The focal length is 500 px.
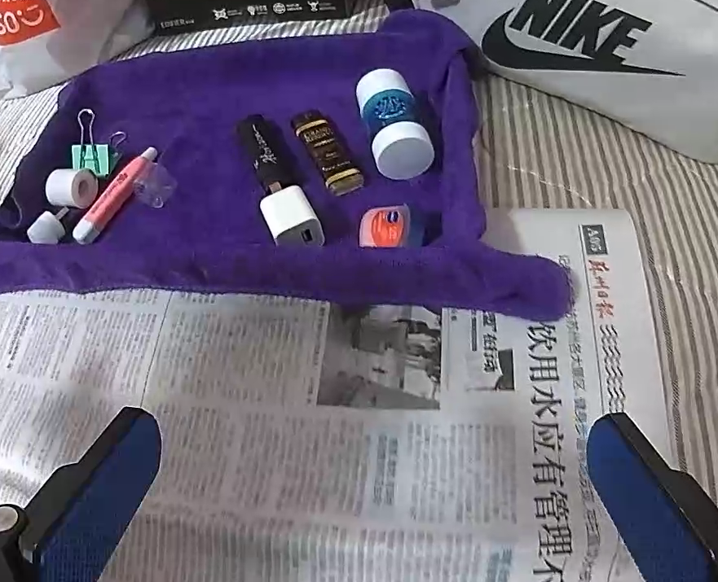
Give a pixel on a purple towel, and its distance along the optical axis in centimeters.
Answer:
(203,75), 37.6 centimeters

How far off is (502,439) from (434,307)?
7.9 centimetres

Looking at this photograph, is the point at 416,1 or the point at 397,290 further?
the point at 416,1

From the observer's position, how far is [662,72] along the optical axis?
0.856ft

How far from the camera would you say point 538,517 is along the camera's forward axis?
19.6 cm

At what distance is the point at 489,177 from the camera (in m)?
0.307

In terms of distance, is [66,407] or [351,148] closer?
[66,407]

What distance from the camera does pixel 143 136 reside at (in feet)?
1.199

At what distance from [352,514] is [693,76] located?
12.79 inches

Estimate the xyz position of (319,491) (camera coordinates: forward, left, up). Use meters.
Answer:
(0.218, 0.019, -0.092)

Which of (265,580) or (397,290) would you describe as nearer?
(265,580)

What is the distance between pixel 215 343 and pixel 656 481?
9.21 inches

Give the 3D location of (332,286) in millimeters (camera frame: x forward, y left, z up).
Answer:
(261, 14, 2)

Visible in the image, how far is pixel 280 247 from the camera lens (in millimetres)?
250

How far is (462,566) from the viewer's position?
189 mm

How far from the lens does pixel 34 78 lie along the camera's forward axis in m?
0.427

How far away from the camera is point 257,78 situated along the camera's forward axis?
37.3 cm

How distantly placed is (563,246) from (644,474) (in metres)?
0.207
